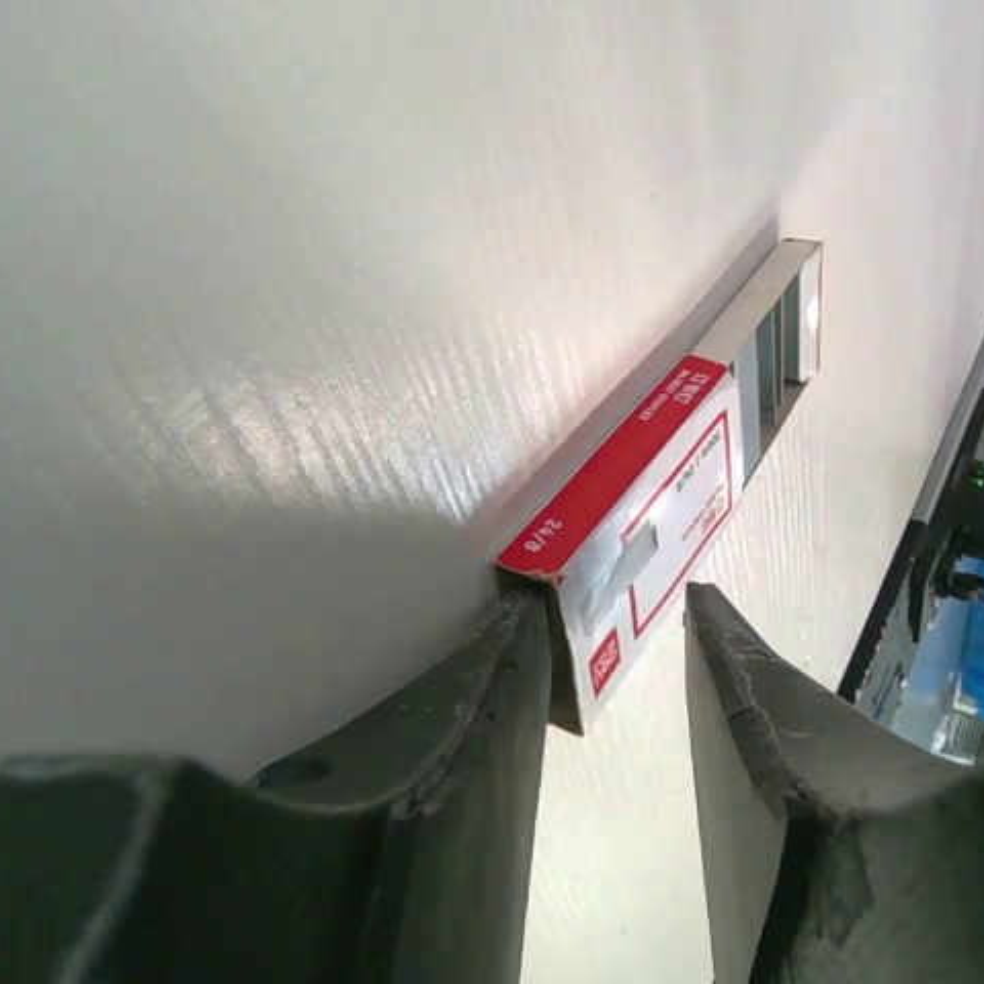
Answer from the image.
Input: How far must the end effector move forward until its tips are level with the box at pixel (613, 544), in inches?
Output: About 0.4 in
